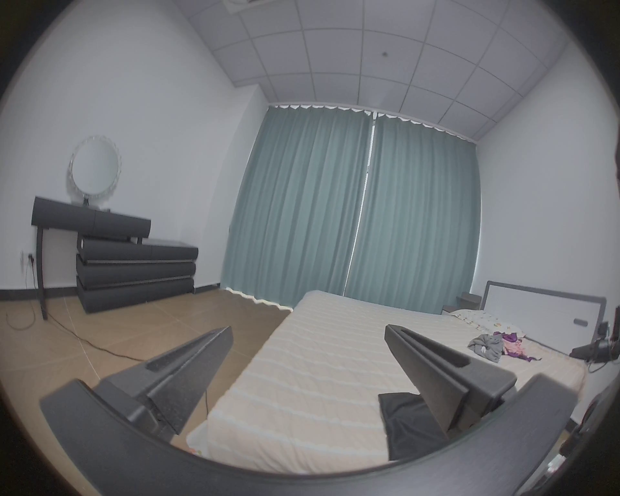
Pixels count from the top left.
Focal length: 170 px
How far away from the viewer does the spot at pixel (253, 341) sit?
That's 1.192 metres.

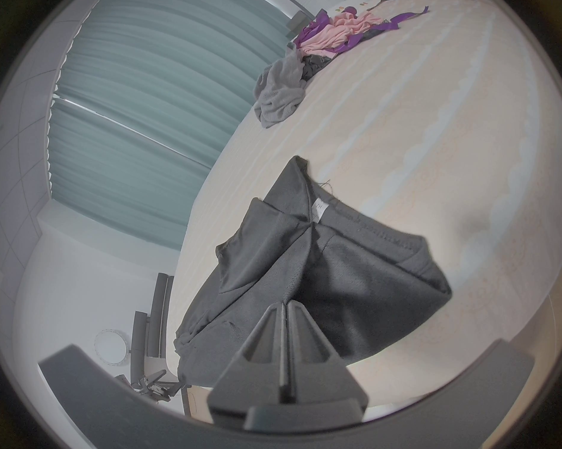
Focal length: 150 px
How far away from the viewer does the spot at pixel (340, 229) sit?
That's 0.126 metres.

